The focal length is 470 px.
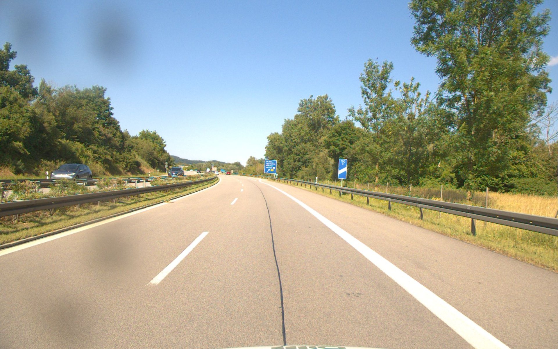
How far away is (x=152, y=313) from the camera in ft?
17.1

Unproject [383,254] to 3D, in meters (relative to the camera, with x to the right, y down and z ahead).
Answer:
(1.89, 1.50, 8.87)

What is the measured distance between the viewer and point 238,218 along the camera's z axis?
1606cm

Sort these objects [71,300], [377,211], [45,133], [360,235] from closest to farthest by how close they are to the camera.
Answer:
1. [71,300]
2. [360,235]
3. [377,211]
4. [45,133]

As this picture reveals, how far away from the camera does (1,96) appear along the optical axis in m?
50.0

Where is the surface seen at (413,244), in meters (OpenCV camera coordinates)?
(2.82, 1.50, 10.15)

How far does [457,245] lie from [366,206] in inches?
475

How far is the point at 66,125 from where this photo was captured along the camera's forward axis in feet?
229

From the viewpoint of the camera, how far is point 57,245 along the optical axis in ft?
32.7

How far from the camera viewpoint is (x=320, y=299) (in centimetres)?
574

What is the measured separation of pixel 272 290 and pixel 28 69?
208 feet

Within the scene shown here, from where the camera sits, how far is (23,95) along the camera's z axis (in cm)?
5756

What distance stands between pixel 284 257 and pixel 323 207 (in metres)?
12.8

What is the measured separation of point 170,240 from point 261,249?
8.03ft

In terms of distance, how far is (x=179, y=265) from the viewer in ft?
25.7

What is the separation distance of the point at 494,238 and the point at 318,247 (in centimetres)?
464

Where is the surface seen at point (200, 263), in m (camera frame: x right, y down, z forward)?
(-1.43, 1.50, 8.08)

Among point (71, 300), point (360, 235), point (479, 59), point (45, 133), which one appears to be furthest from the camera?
point (45, 133)

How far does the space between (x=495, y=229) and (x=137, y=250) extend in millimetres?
10140

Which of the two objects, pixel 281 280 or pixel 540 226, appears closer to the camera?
pixel 281 280

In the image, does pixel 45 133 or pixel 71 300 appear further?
pixel 45 133

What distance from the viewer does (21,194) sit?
1210 centimetres

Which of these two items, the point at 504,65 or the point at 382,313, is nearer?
the point at 382,313
